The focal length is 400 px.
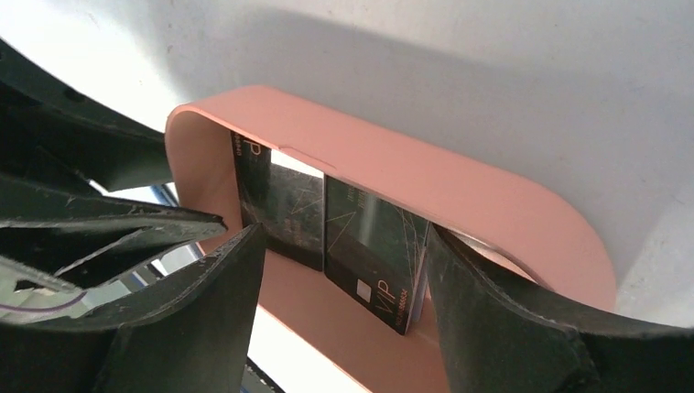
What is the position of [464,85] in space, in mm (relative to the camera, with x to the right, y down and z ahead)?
(38, -36, 128)

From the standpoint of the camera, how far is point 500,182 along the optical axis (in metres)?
0.125

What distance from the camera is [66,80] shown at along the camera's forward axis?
0.367 m

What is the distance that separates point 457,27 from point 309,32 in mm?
64

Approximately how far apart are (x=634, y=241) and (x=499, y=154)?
4.7 cm

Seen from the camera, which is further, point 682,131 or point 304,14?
point 304,14

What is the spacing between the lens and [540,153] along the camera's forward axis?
0.122 meters

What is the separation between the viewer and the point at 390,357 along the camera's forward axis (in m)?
0.176

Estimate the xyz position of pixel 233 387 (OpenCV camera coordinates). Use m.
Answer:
(-0.031, 0.053, 0.109)

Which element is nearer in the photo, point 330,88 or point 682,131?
point 682,131

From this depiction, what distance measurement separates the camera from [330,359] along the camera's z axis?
0.570 feet

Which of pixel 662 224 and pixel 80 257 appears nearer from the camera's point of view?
pixel 662 224

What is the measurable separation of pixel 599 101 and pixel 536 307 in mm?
64

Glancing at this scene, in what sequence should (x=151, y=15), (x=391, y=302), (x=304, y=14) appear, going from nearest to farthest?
1. (x=304, y=14)
2. (x=391, y=302)
3. (x=151, y=15)

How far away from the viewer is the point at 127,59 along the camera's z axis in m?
0.269

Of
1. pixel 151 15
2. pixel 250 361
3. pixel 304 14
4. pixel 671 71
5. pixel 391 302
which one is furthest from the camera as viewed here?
pixel 250 361

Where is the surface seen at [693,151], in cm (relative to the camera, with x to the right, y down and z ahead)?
(8.7, -1.1, 9.8)

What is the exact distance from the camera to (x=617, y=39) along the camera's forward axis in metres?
0.097

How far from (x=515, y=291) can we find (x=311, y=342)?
0.379 ft

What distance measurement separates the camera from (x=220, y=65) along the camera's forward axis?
20.6cm

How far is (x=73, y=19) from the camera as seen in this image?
298mm

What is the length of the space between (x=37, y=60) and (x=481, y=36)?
0.462 metres

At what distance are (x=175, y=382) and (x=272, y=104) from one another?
11.4 cm
